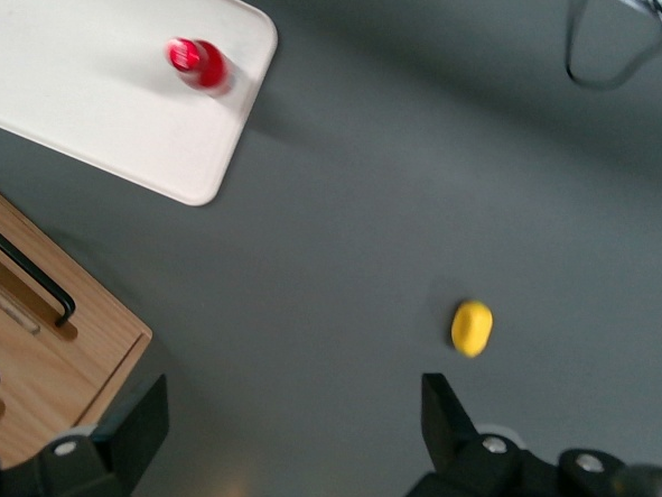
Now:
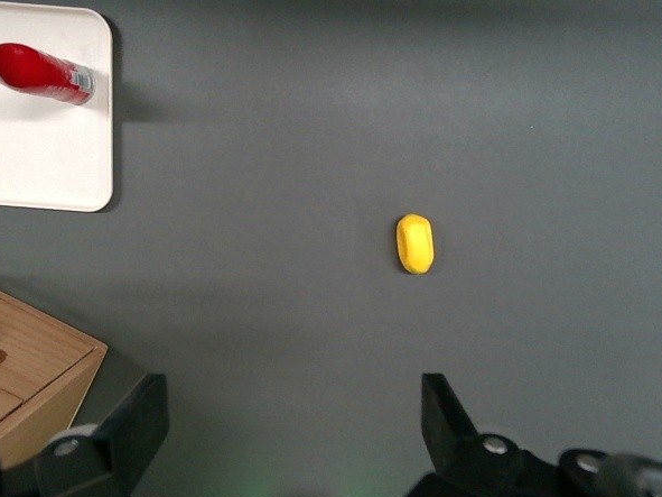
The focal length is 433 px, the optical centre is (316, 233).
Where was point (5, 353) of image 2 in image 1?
[76, 329]
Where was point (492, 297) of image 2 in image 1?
[507, 387]
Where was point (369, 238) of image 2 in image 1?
[430, 308]
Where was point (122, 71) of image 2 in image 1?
[269, 81]
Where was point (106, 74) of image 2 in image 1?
[253, 79]
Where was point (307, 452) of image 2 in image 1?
[302, 473]
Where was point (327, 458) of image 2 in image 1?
[317, 482]
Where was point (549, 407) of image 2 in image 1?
hidden
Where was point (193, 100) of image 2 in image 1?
[326, 134]
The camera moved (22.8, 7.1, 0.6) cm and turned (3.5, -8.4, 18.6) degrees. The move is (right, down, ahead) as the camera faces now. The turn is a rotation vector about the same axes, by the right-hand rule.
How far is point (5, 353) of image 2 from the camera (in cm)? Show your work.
Same point in image 1: (76, 329)
Lens distortion: small
With the camera's turn undone = (76, 329) rotated by (-3.5, 8.4, -18.6) degrees = (193, 409)
Shift in x = 193 − 5 = 188 px
Pixels from centre = 193 − 316 = -123 px
Depth = (focal length × move right − pixels from centre × move ahead) / shift = (433 × 22.8 − (-123) × 0.6) / 188 = (9872.4 − (-73.8)) / 188 = 9946.2 / 188 = 52.9 cm
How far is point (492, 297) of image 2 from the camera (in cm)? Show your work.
Same point in image 1: (507, 387)
Lens distortion: small
With the camera's turn undone = (507, 387) rotated by (-3.5, 8.4, -18.6) degrees = (643, 344)
Shift in x = 643 − 492 = 151 px
Pixels from centre = 643 − 316 = 327 px
Depth = (focal length × move right − pixels from centre × move ahead) / shift = (433 × 22.8 − 327 × 0.6) / 151 = (9872.4 − 196.2) / 151 = 9676.2 / 151 = 64.1 cm
